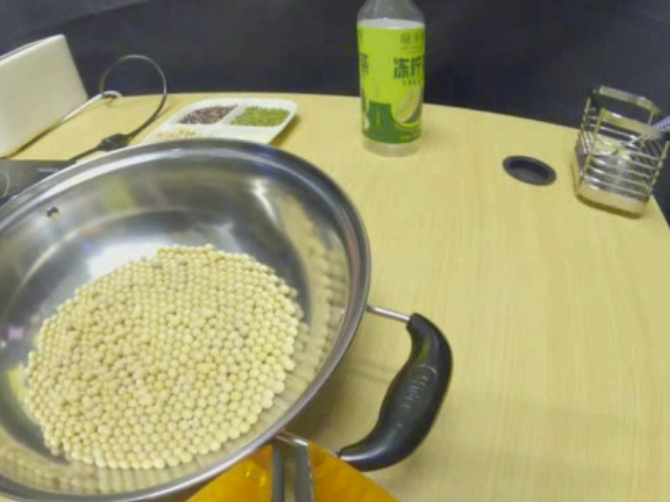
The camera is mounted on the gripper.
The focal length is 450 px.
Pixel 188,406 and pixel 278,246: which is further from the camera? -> Depth comparison of pixel 188,406 and pixel 278,246: the farther is pixel 278,246.
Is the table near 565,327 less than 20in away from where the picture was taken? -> Yes.
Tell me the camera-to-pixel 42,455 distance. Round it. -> Seen from the camera, pixel 42,455 lies at a depth of 6in.
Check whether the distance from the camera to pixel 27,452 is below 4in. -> No.
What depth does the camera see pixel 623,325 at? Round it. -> Relative to the camera, pixel 623,325 sits at a depth of 10in.
